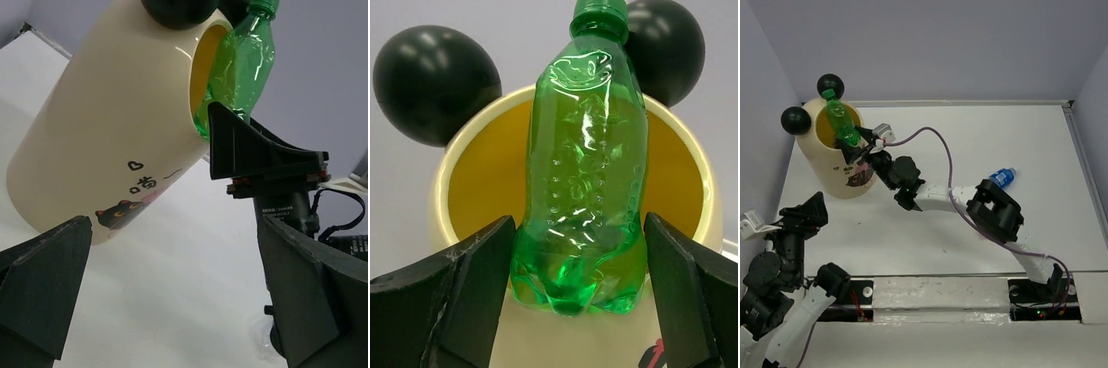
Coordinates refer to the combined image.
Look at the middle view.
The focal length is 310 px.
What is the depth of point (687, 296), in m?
0.085
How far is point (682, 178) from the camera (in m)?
0.192
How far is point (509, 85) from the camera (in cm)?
44.0
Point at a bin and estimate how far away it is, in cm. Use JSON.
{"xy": [438, 207], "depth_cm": 15.2}
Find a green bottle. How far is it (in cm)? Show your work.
Pixel: (585, 142)
Edges: (528, 154), (647, 155)
Span in pixels = sqrt((647 - 528)**2 + (155 - 154)**2) = 119 px
Physical span ~ 5.3 cm
Depth = focal length * physical span / span in pixels = 310 * 5.3 / 119 = 13.8 cm
